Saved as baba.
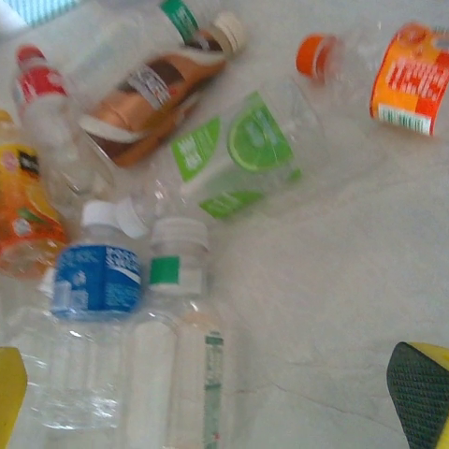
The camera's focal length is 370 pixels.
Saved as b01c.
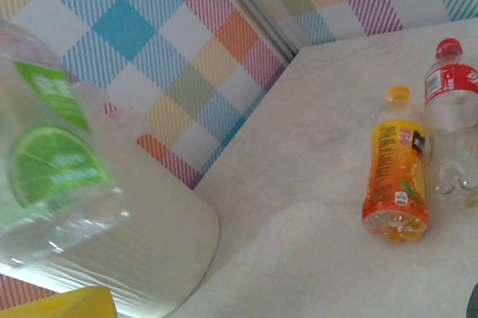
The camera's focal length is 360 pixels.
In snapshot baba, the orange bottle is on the left.
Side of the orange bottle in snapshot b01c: right.
